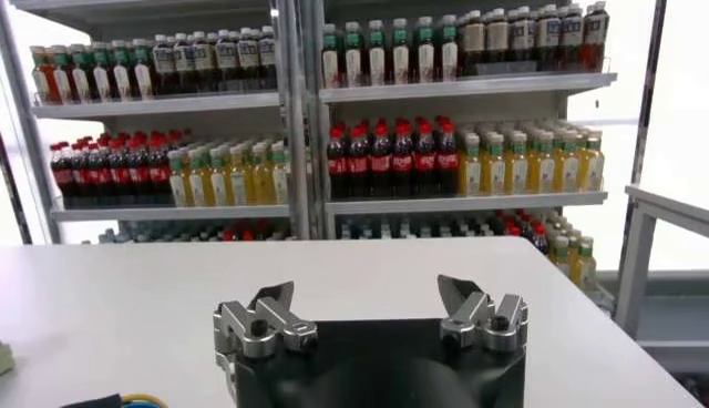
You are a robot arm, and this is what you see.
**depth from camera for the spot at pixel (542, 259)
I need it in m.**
roughly 0.541 metres

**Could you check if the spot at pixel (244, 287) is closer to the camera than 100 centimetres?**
yep

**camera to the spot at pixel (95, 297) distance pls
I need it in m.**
roughly 0.499 metres

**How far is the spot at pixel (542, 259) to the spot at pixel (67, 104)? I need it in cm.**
roughly 147.0 centimetres

